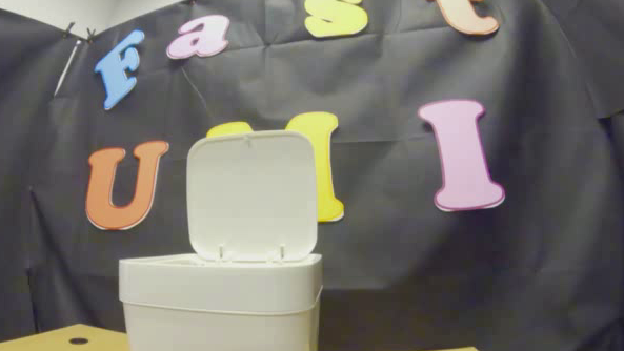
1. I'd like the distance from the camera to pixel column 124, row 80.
104.0cm
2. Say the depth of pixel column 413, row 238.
70.2cm
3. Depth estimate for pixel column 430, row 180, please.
72.6cm
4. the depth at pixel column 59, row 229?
88.5cm
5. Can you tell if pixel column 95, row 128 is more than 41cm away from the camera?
yes
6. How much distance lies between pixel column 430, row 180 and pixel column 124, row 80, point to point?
106.2cm
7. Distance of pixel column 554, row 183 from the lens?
64.7cm
